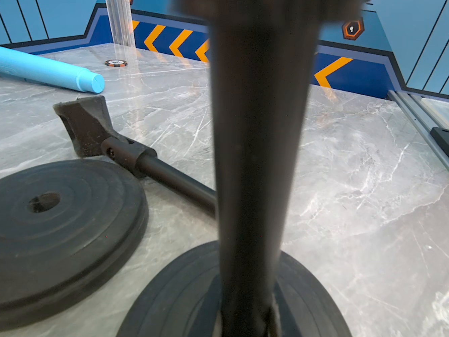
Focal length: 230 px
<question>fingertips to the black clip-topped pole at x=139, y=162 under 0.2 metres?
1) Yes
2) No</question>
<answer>1)</answer>
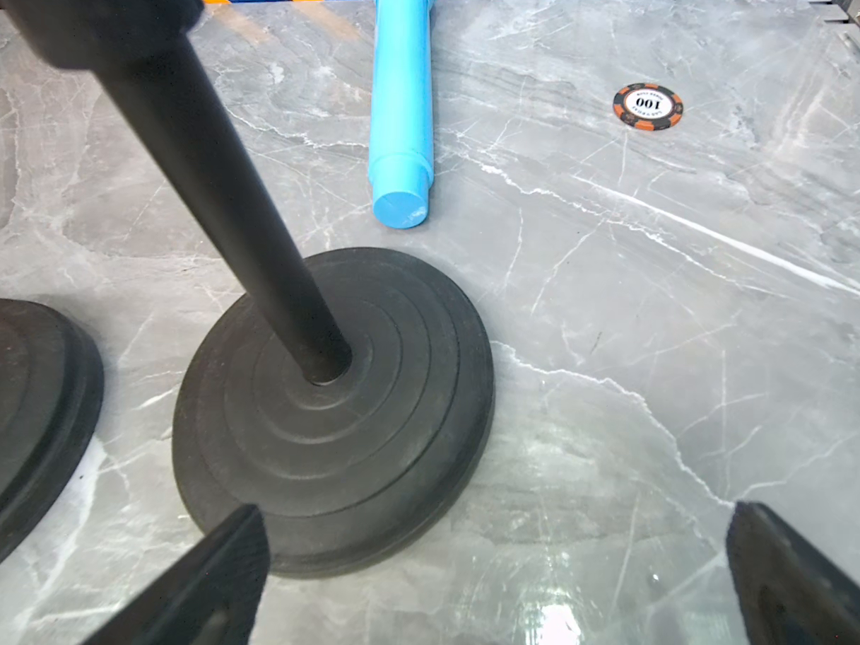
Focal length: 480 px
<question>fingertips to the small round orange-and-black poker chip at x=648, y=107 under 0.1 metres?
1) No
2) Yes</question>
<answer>1)</answer>
